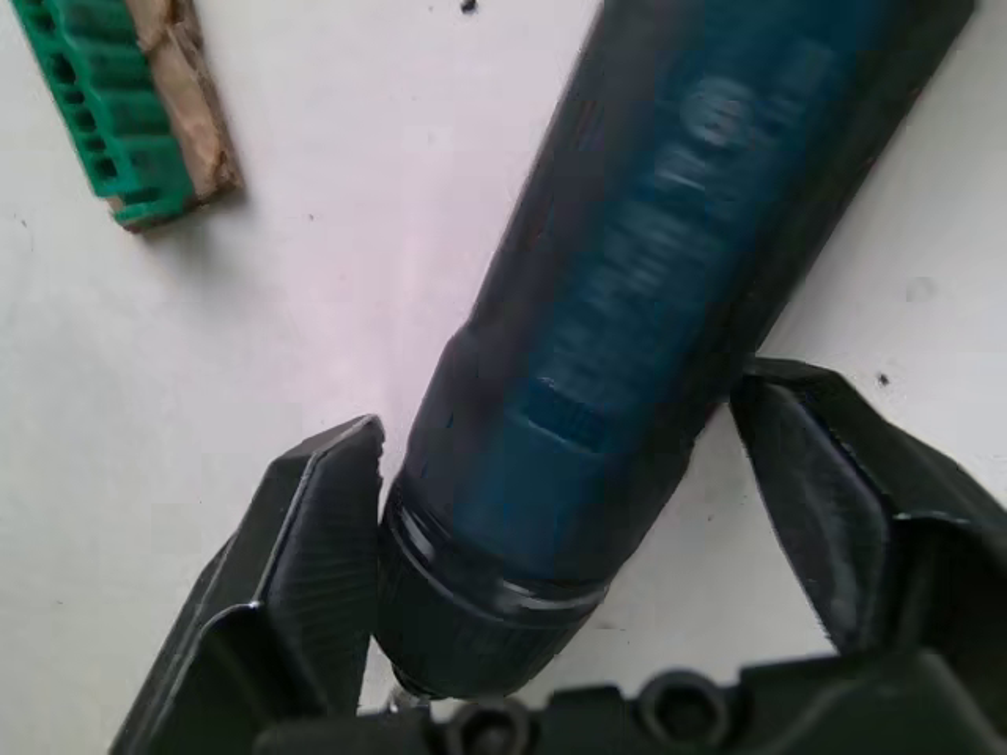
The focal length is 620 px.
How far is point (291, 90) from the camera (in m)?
0.105
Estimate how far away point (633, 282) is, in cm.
6.9
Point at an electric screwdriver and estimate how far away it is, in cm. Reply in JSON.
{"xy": [718, 129], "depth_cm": 6.4}
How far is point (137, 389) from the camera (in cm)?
13.4
